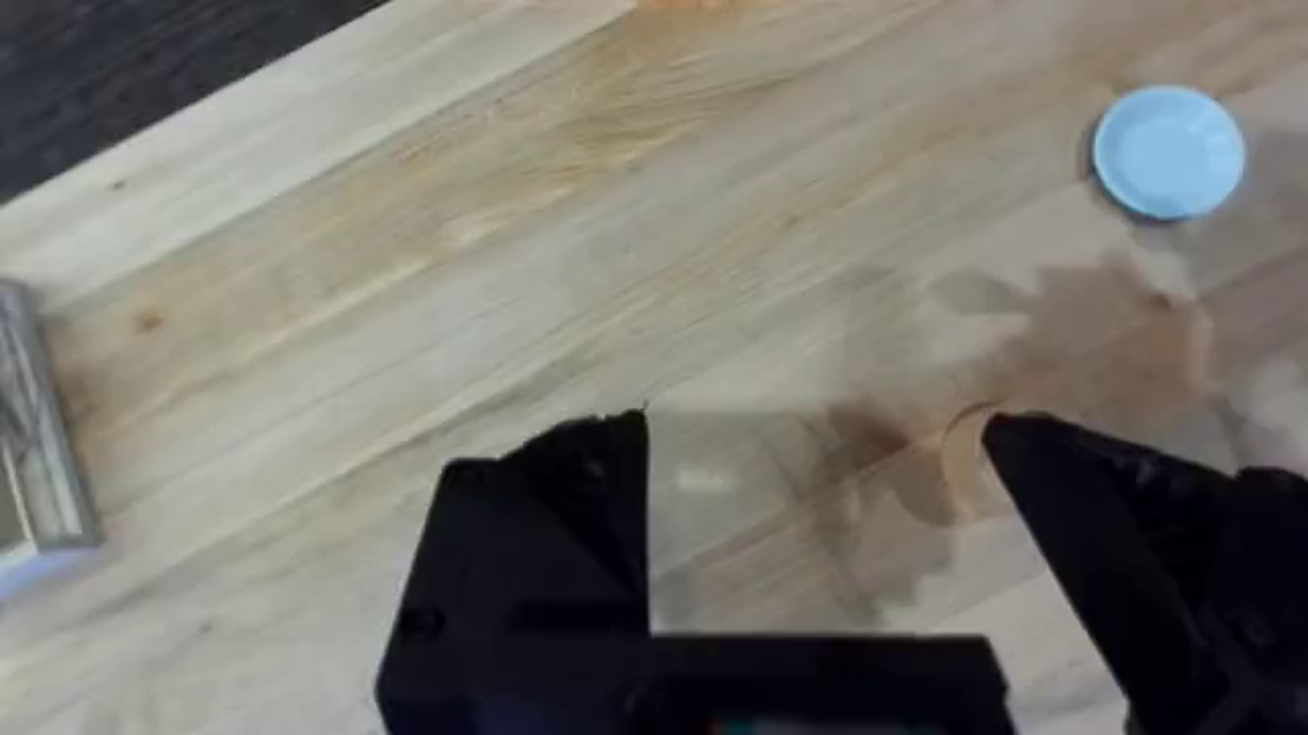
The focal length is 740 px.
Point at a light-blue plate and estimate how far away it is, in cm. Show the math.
Pixel: (1170, 141)
Opposite edges: (1170, 86), (1170, 219)
Apparent size = 219 - 86 = 133 px
Actual size ≈ 7.8 cm
Depth = focal length * actual size / apparent size = 740 * 7.8 / 133 = 43.4 cm
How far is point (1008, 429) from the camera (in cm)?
19.3
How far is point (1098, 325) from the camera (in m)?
0.417
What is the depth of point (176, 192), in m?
0.486
